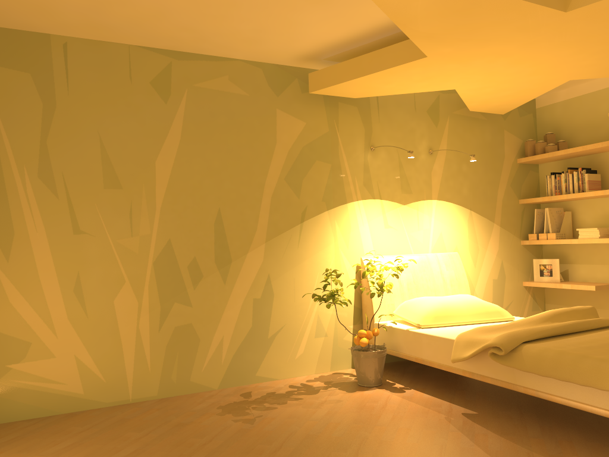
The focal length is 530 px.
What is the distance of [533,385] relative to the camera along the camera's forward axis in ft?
9.07

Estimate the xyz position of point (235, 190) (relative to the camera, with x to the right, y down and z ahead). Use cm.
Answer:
(-50, -28, 387)

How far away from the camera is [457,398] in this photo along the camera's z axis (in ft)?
11.0

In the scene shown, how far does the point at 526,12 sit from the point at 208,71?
2140 millimetres

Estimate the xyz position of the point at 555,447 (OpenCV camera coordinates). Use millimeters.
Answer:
(1192, 1043, 2509)

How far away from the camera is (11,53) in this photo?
326 cm

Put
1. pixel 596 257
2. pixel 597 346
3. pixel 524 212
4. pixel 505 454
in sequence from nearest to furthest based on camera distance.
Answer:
pixel 505 454 < pixel 597 346 < pixel 596 257 < pixel 524 212

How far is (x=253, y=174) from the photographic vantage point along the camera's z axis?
3.93m

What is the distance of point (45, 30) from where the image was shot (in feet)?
10.8

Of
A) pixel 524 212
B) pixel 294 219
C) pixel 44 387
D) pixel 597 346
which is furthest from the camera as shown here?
pixel 524 212

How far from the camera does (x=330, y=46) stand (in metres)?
3.74

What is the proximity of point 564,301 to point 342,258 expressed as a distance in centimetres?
238

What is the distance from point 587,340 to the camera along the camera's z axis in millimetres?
2897

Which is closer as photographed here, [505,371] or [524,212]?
[505,371]

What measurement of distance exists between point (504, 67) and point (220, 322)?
2630 mm

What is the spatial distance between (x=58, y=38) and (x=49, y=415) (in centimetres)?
237

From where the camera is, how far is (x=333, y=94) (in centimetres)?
406

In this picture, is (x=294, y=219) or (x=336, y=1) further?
(x=294, y=219)

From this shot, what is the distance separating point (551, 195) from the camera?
4.94m

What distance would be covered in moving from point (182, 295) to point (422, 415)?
5.77 feet

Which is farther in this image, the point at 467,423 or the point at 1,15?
the point at 1,15

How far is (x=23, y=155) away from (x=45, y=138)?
0.17m

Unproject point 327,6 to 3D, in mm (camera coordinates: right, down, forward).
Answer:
(138, -1306, 3100)
